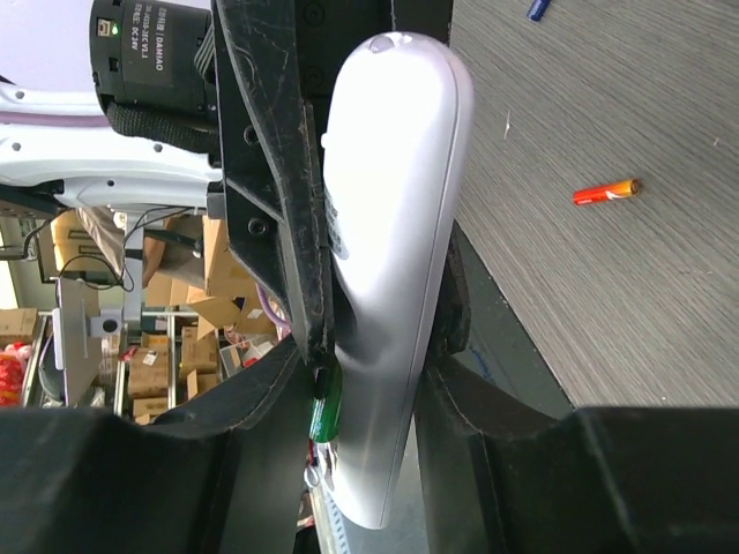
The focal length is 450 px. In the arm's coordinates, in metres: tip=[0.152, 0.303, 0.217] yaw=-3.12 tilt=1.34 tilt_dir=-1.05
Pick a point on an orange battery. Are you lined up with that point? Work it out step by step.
Orange battery: at (625, 189)
Spot straight below the gripper: (708, 339)
Error right in the image ~ -0.030 m
Error up in the image ~ 0.091 m
Image right, in the arm's axes = (cos(yaw), sin(yaw)) = (cos(-3.12), sin(-3.12)) = (-1.000, -0.022)
Image up, in the arm's axes = (-sin(yaw), cos(yaw)) = (0.022, -1.000)
Move = error right * image right + error up * image up = -0.030 * (-1.000, -0.022) + 0.091 * (0.022, -1.000) = (0.032, -0.090) m
Target = tip + move = (0.152, 0.303) + (0.032, -0.090) = (0.184, 0.213) m
Distance to move = sqrt(0.032**2 + (-0.090)**2) = 0.096 m
Lined up (within 0.02 m)? 0.096 >= 0.02, so no
